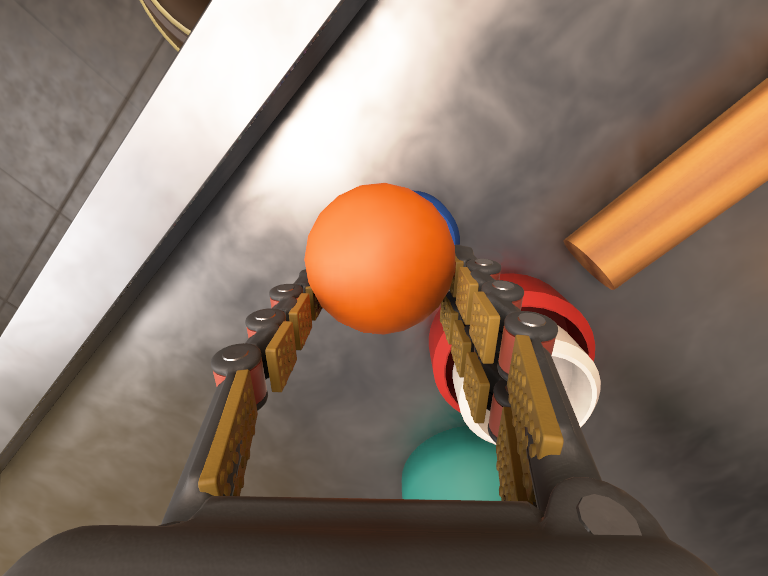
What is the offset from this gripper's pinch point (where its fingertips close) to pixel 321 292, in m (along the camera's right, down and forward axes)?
(-0.026, -0.004, -0.026)

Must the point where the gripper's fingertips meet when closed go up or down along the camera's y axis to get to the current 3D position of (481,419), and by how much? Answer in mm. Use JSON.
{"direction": "down", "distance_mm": 41}

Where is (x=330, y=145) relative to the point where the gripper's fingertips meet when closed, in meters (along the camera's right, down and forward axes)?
(-0.043, -0.122, 0.111)

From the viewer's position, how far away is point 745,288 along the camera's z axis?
1.051 feet

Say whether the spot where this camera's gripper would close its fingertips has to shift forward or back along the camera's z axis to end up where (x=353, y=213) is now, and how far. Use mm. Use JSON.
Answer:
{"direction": "back", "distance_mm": 36}

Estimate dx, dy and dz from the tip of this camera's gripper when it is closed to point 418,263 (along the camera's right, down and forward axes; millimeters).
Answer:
(14, -15, -38)

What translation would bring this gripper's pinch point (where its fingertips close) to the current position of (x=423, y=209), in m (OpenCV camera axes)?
(0.016, -0.037, -0.030)

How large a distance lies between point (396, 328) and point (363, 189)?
60 millimetres

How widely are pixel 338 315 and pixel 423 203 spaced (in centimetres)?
5.9

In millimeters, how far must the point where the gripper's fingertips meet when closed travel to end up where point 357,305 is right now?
35

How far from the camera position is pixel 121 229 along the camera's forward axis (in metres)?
0.271

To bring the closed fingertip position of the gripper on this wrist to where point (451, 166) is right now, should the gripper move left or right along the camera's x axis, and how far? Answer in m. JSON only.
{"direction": "right", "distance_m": 0.056}

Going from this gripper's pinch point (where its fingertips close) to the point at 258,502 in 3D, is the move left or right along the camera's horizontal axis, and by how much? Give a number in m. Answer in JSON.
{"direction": "left", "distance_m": 0.019}

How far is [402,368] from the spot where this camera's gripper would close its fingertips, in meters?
0.213

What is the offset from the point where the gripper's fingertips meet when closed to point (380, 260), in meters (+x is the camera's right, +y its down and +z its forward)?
(-0.001, -0.016, -0.041)

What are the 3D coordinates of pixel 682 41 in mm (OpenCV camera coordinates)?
(215, -178, 247)

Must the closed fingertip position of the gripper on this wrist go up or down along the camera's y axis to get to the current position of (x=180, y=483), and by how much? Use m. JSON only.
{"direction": "down", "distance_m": 0.036}

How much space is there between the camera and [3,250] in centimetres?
115.6

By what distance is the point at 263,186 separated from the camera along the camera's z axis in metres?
0.294

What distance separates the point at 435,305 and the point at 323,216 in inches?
2.38
